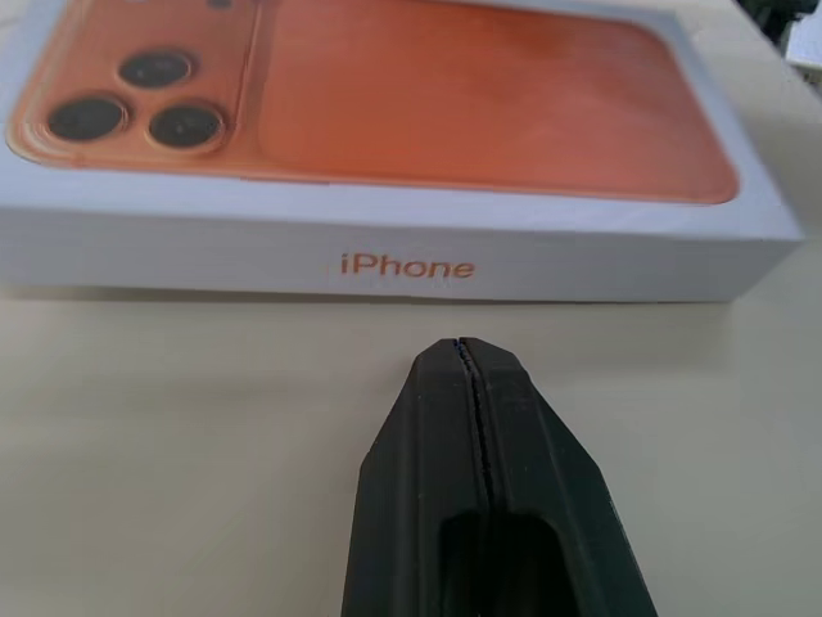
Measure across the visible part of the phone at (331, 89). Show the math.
Actual size: about 15.5 cm
Opposite edges: (34, 73), (700, 109)
Size in the image = sqrt((700 - 34)^2 + (109 - 73)^2) = 667 px
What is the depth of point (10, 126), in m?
0.095
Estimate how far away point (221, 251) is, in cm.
9.6
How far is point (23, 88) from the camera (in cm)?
10.1
